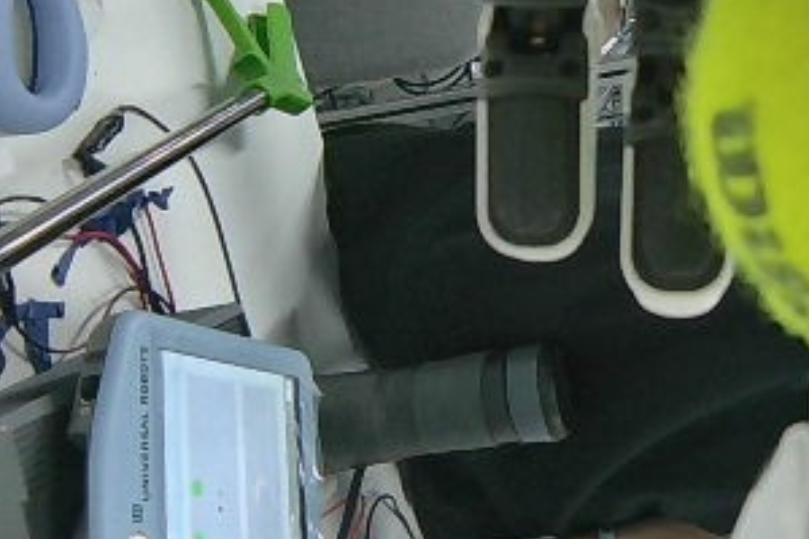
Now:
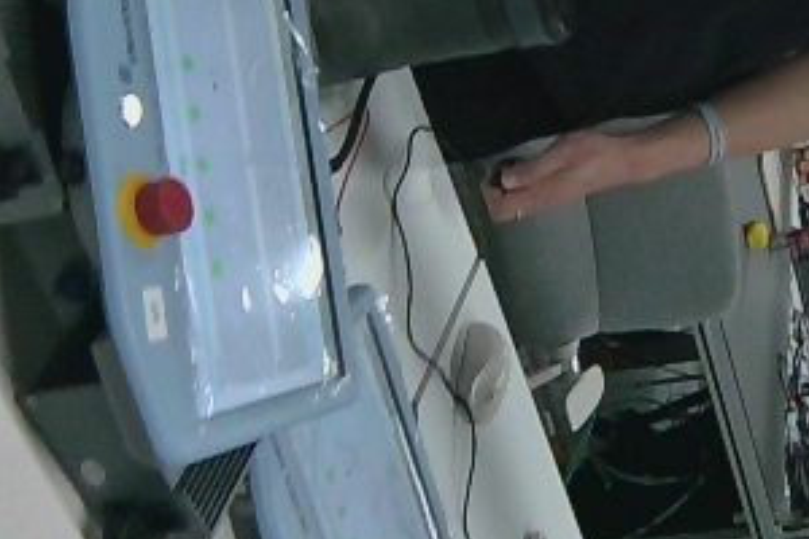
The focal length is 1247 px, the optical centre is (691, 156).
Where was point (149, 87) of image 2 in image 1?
[159, 523]
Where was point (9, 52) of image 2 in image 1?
[28, 494]
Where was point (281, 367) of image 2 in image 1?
out of view
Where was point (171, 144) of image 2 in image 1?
out of view
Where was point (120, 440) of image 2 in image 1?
out of view
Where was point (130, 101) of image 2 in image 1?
out of view
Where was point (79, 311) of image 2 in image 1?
out of view
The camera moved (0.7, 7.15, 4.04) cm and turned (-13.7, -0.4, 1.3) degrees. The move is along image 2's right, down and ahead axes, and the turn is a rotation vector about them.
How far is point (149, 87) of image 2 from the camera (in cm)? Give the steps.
Match in image 1: (159, 523)
Lens distortion: small
With the camera's turn undone = (159, 523) rotated by (13.7, 0.4, -1.3) degrees = (195, 225)
Parallax in y = 225 − 87 = 138 px
Pixels from centre = 225 − 156 = 69 px
Depth = (focal length × move down − pixels from centre × move ahead) ÷ parallax = (1247 × 7.15 − 69 × 4.04) ÷ 138 = (8916.05 − 278.76) ÷ 138 = 8637.29 ÷ 138 = 62.6 cm
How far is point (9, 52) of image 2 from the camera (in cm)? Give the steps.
Match in image 1: (28, 494)
Lens distortion: small
With the camera's turn undone = (28, 494) rotated by (13.7, 0.4, -1.3) degrees = (67, 201)
Parallax in y = 201 − 52 = 149 px
Pixels from centre = 201 − 156 = 45 px
Depth = (focal length × move down − pixels from centre × move ahead) ÷ parallax = (1247 × 7.15 − 45 × 4.04) ÷ 149 = (8916.05 − 181.8) ÷ 149 = 8734.25 ÷ 149 = 58.6 cm
